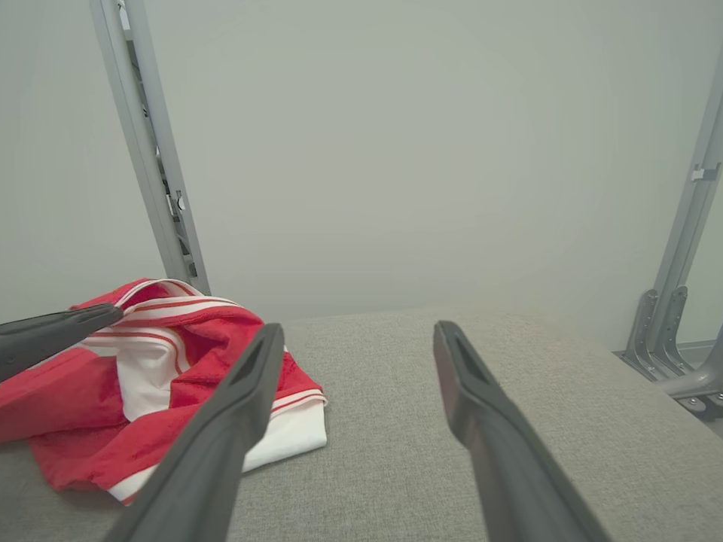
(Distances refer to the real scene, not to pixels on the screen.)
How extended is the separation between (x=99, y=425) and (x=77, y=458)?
3.5 centimetres

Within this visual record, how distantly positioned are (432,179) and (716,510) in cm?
58.3

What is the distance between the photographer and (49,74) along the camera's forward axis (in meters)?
0.581

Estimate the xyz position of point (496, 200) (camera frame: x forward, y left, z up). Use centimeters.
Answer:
(71.8, -25.3, 13.1)

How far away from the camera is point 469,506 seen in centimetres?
22.0

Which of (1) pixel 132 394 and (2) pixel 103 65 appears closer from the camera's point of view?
(1) pixel 132 394

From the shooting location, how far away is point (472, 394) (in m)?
0.077

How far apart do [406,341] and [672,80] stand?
69.2 cm

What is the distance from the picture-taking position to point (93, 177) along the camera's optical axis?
0.638 m

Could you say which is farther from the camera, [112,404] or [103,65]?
[103,65]

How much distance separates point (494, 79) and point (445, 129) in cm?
10.9

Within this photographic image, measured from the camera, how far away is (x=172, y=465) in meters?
0.059

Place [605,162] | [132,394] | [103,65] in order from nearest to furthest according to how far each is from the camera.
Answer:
[132,394] < [103,65] < [605,162]

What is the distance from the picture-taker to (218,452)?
63 millimetres

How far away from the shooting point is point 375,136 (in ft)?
2.180

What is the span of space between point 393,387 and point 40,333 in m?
0.258

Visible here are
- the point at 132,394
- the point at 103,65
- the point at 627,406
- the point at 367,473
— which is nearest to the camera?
the point at 367,473

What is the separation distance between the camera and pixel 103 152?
0.627 m

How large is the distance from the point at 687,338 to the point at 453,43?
2.721ft

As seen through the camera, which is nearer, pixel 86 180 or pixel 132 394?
pixel 132 394

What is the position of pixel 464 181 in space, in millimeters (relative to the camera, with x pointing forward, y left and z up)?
(701, -187, 162)

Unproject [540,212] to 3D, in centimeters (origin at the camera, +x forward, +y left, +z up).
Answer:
(73.3, -34.3, 11.1)

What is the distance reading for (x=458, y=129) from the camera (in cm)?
67.0
